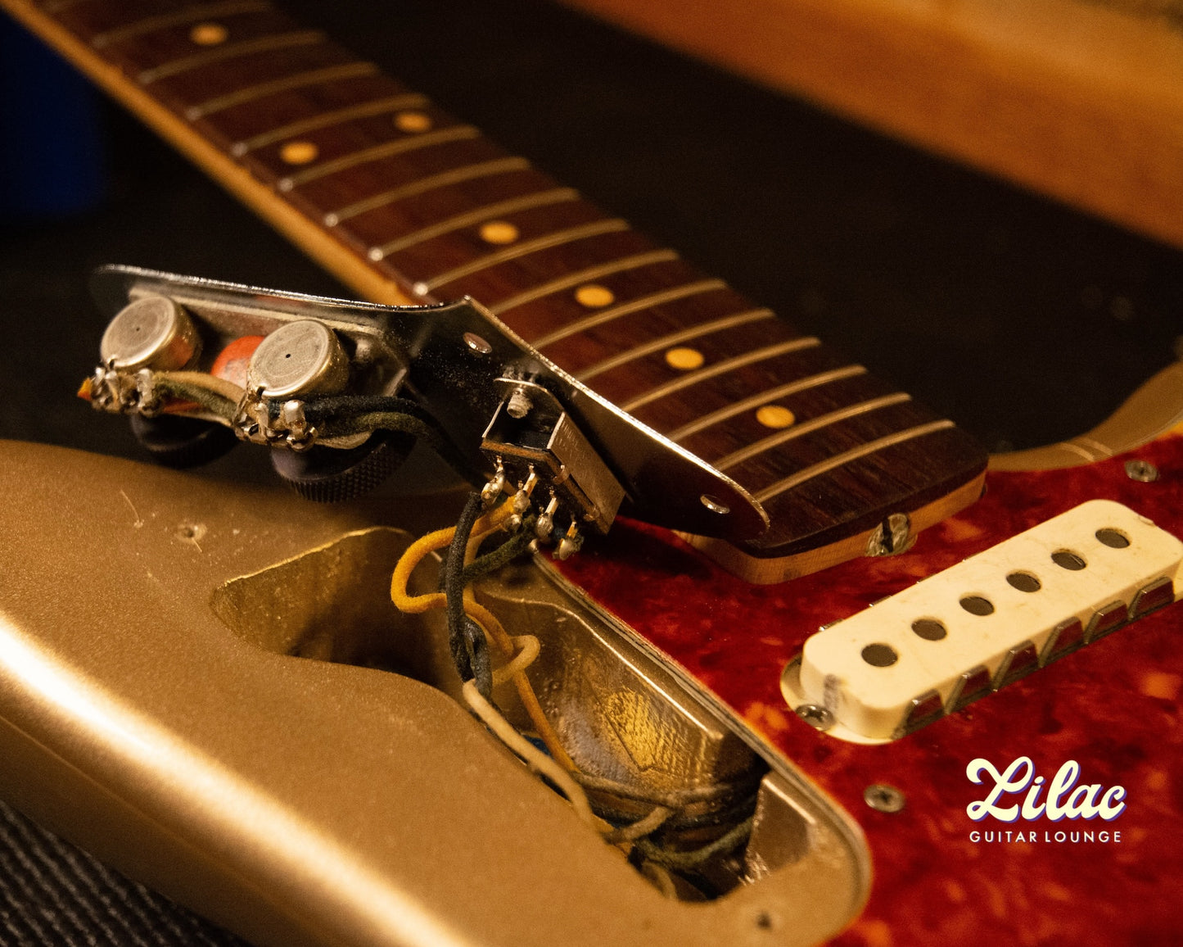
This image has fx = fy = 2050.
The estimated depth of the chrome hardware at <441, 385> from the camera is 14.6 in.
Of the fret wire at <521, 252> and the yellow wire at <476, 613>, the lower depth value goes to the yellow wire.
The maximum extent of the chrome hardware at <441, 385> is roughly 4.9 in.
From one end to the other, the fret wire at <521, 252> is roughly 1.9 in.
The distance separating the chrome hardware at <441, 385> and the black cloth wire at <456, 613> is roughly 1.7 in.
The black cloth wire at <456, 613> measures 0.1 in across.
